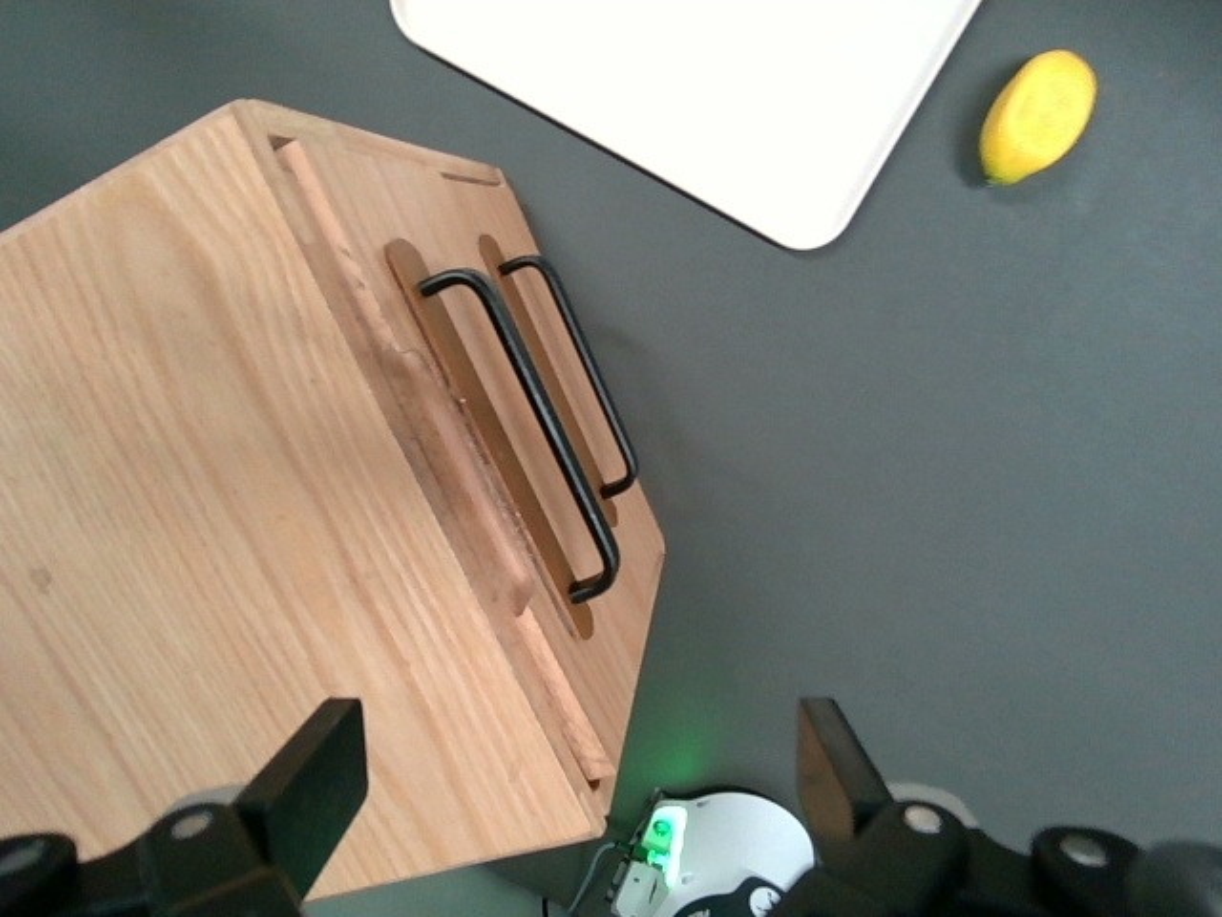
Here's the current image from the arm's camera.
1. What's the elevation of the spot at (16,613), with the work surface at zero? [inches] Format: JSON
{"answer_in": 13.4}
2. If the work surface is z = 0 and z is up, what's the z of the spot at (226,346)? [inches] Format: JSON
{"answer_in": 13.3}
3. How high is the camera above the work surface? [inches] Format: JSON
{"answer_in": 23.4}
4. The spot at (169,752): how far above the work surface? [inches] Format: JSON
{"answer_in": 13.4}
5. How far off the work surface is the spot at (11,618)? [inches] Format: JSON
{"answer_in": 13.4}
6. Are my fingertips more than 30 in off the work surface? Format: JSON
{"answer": false}
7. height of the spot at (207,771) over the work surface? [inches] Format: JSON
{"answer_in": 13.4}
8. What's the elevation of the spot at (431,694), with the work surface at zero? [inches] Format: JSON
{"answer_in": 13.4}
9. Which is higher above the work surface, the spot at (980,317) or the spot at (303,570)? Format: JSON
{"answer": "spot at (303,570)"}
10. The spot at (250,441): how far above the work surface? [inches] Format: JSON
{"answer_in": 13.3}
